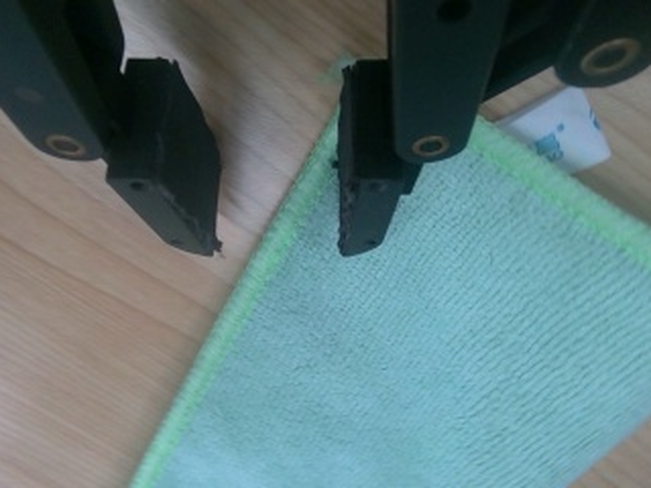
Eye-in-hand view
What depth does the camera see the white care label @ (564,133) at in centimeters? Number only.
11.3
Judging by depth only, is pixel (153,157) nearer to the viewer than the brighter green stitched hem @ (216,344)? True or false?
True
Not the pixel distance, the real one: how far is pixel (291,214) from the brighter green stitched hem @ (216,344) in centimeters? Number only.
4.5
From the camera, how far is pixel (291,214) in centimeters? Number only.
10.3
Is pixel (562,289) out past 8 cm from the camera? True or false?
True
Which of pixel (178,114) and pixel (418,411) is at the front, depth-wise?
pixel (178,114)
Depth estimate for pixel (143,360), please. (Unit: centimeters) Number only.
13.3
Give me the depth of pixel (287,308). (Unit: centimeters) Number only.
11.5
